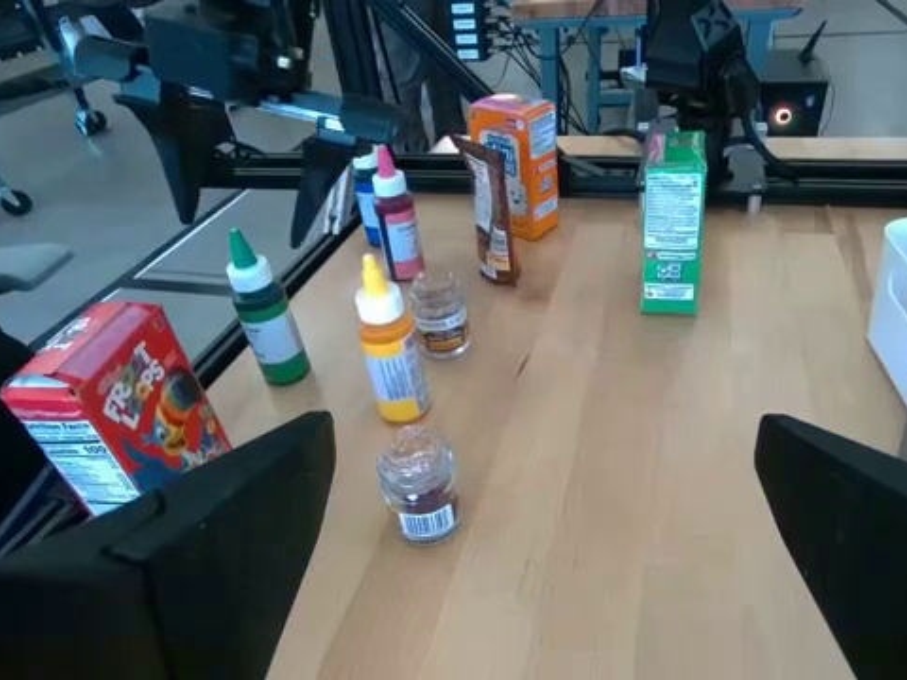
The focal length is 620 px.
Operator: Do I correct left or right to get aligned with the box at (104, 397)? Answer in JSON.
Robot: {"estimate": "left"}
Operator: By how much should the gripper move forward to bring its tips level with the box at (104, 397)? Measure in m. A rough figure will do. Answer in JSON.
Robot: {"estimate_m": 0.17}
